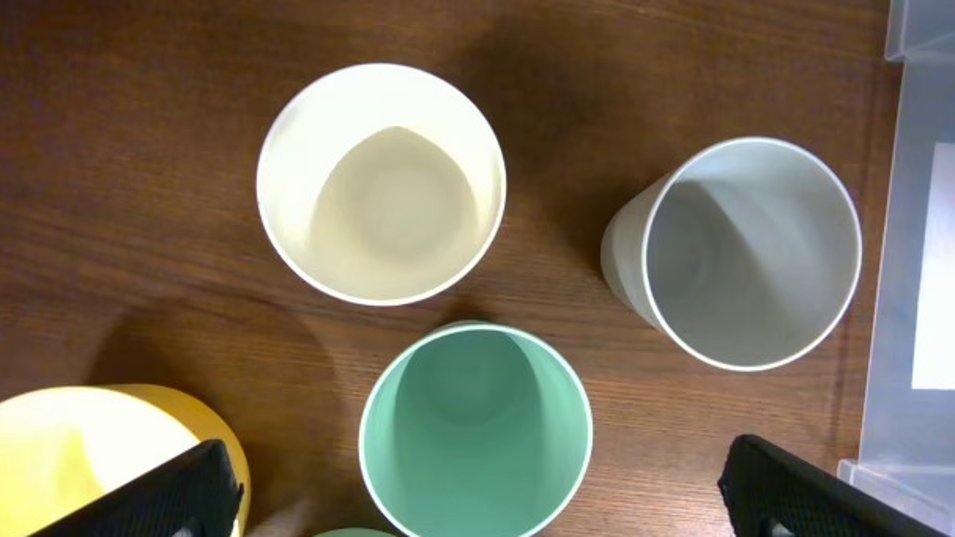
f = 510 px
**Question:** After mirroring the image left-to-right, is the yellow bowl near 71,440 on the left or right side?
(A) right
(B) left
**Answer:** (A)

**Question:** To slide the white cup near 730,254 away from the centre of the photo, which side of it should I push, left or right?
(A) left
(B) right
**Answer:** (A)

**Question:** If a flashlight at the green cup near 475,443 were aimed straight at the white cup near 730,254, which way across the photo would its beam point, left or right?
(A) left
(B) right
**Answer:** (B)

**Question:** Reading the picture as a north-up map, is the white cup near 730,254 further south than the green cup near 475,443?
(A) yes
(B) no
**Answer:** (B)

